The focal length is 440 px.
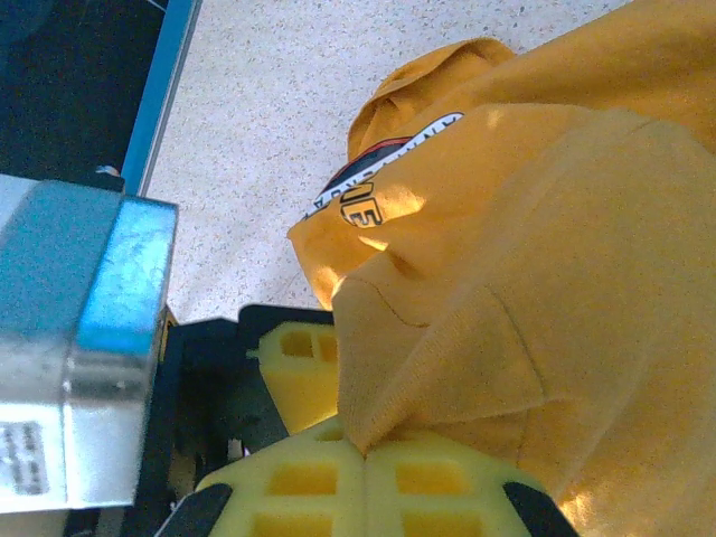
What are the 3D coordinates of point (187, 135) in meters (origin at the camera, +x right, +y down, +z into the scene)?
(-0.210, -0.167, 0.530)

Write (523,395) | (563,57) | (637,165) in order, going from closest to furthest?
1. (523,395)
2. (637,165)
3. (563,57)

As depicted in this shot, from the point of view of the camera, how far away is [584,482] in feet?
0.360

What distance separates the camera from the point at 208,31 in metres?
0.536

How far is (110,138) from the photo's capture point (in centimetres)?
61.5

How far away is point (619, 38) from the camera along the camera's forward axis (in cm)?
20.6

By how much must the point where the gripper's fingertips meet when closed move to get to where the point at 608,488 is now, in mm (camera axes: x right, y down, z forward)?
(62, 21, 18)

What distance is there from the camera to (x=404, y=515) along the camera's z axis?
5.7cm

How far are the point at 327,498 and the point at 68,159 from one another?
675 mm

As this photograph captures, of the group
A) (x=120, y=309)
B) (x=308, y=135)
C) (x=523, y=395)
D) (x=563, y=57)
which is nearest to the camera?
(x=120, y=309)

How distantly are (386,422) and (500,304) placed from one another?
0.033 metres

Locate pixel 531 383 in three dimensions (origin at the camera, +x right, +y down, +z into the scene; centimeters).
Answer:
(3.5, 2.2, 8.8)

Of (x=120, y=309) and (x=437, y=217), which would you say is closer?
(x=120, y=309)

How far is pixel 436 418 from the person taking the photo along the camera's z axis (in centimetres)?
8.2

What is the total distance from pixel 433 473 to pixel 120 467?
5.5 centimetres

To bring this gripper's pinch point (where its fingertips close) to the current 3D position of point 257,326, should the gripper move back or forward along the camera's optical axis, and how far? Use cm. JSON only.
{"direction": "forward", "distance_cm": 4.2}

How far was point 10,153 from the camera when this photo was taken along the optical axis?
1.748ft

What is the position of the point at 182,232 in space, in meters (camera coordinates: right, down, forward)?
(-0.205, -0.047, 0.506)

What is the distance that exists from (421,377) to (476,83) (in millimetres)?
248

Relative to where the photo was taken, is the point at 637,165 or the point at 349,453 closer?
the point at 349,453

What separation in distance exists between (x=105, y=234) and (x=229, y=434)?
0.090 m

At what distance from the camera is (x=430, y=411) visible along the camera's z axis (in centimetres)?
8.1

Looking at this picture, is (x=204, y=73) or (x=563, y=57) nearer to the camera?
(x=563, y=57)

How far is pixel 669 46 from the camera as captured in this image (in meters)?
0.193

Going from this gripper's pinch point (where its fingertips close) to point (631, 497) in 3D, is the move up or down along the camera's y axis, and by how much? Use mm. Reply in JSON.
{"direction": "down", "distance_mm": 24}

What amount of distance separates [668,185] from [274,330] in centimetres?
11.4

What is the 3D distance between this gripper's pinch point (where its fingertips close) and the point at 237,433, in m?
0.063
